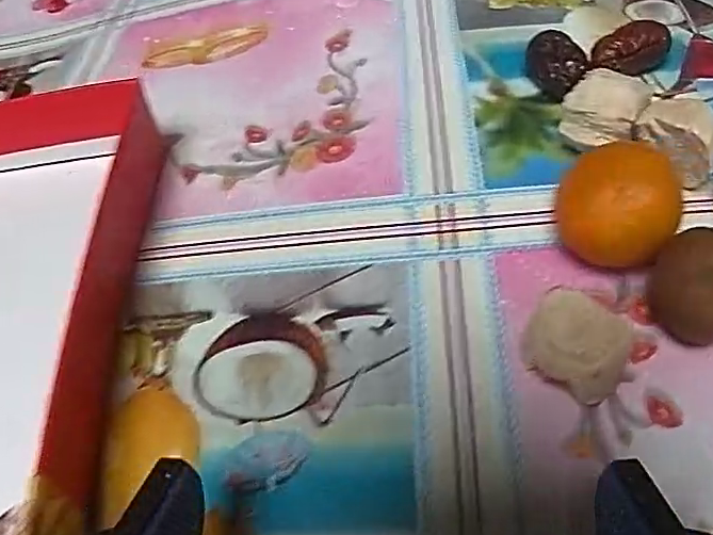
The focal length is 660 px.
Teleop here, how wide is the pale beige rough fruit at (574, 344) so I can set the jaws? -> 2.3 cm
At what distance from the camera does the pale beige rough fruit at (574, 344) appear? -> 13.5 cm
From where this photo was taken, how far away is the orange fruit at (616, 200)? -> 14.6 cm
